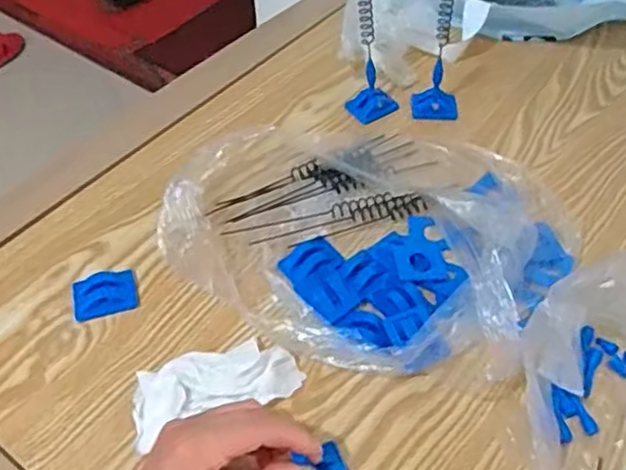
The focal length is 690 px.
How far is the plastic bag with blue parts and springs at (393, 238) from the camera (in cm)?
54.2
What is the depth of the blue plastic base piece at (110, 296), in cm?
51.5
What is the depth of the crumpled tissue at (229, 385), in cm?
46.8
